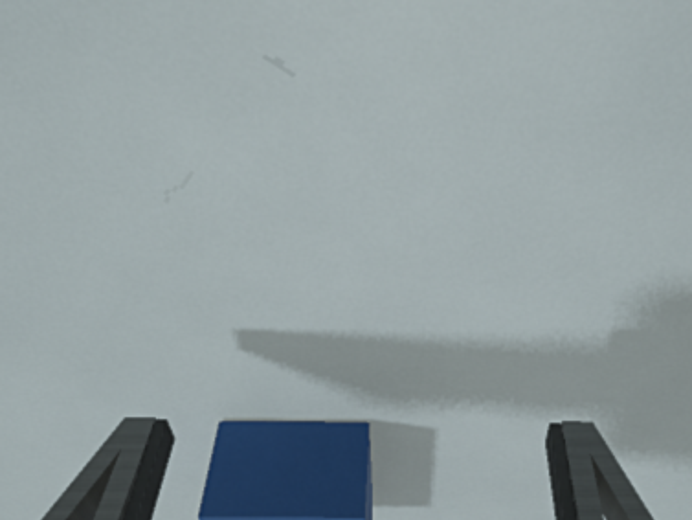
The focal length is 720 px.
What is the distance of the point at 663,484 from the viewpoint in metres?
0.17

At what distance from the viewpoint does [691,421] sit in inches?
5.77

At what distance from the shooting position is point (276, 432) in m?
0.15

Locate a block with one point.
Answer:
(290,506)

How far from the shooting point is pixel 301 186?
10.9 cm

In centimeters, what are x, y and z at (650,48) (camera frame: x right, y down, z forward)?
(3.9, -2.7, 8.8)

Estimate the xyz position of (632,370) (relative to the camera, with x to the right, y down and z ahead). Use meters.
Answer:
(0.056, 0.022, 0.135)

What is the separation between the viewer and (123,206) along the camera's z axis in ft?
0.37

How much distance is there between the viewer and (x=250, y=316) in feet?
0.43

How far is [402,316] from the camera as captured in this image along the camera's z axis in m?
0.13

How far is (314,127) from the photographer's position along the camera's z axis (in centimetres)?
10.1
